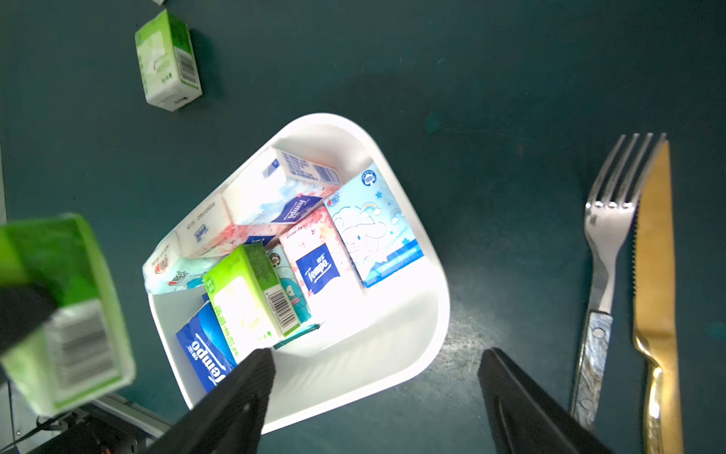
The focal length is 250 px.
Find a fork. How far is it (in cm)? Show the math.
Location: (605, 244)
Endpoints: (571, 396), (629, 136)
Size in the image = √((629 − 571)² + (396 − 136)²) = 266 px
True size ≈ 16.9 cm
Distance = focal length × true size ÷ size in the image = 250 × 16.9 ÷ 266 = 15.9 cm
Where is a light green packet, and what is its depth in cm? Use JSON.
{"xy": [63, 305], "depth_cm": 9.1}
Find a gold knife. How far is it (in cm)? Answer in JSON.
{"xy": [654, 244], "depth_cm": 16.0}
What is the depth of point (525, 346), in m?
0.188
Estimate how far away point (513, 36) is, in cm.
18.2
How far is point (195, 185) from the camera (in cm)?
29.5
